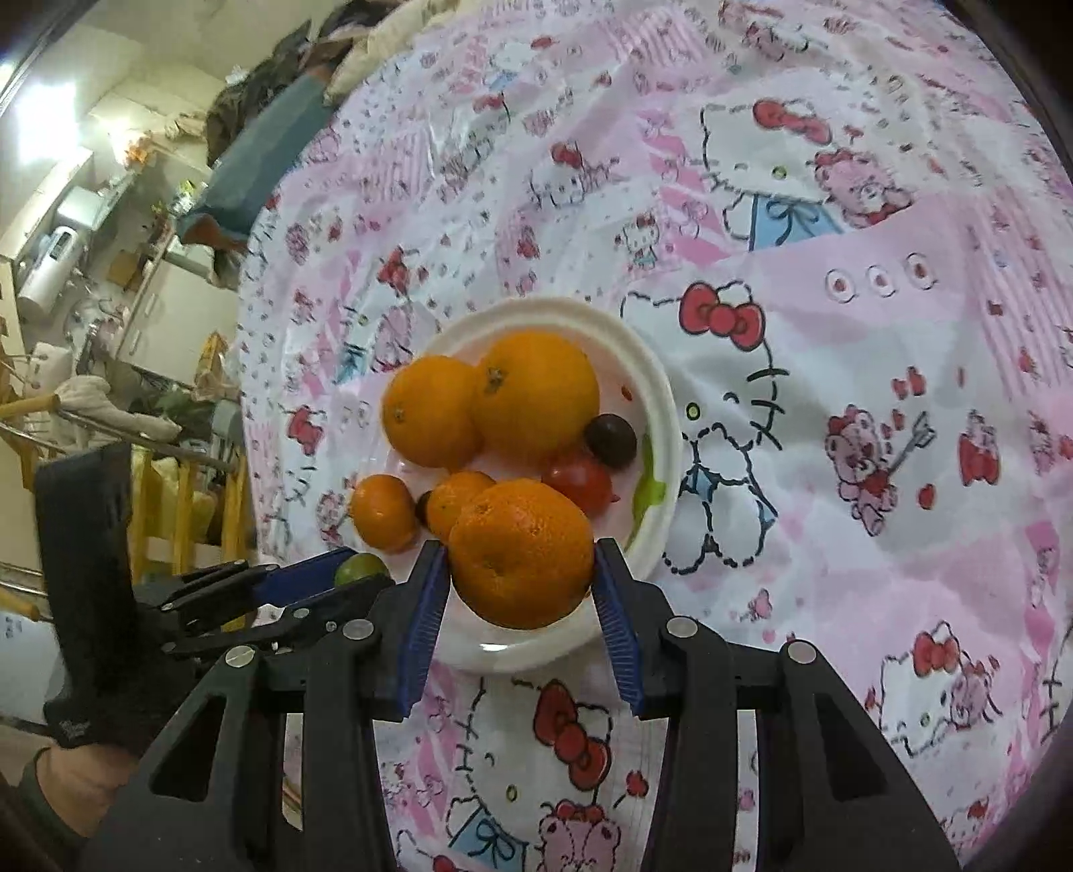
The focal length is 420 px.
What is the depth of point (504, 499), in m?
0.115
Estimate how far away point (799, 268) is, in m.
0.144
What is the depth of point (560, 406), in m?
0.176
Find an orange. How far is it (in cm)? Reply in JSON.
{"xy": [522, 554], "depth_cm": 10.6}
